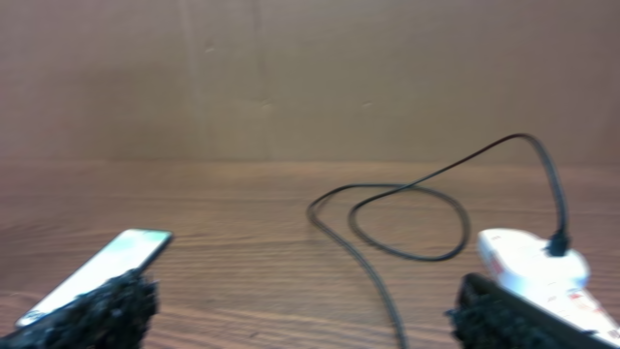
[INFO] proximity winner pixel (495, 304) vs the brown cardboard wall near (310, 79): pixel (495, 304)
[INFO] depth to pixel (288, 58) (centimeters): 57.6
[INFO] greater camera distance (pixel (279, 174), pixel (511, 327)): pixel (279, 174)
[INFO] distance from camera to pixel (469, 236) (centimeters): 40.3
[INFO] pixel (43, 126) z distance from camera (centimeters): 70.6
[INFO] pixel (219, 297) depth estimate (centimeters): 33.2
